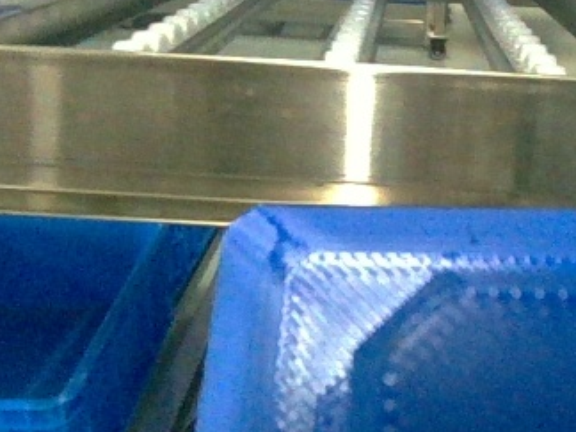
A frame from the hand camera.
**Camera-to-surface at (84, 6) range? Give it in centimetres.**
approx. 61.1 centimeters

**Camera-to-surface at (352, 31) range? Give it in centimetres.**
approx. 59.3 centimeters

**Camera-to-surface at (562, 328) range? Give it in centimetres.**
approx. 6.8 centimeters

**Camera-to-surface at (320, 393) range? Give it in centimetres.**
approx. 6.8 centimeters

